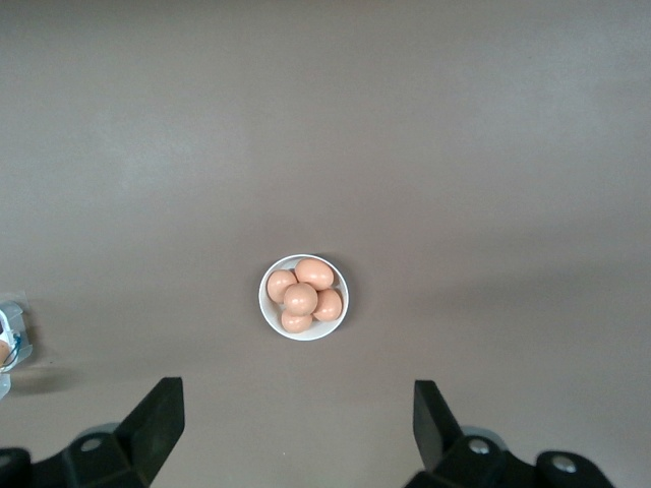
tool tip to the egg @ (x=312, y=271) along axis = 35.3 cm
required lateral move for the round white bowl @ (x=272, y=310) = left
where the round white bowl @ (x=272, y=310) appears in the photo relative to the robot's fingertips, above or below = above
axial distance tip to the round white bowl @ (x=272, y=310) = 36.9 cm
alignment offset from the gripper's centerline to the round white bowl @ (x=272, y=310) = 6.2 cm left and 7.2 cm down
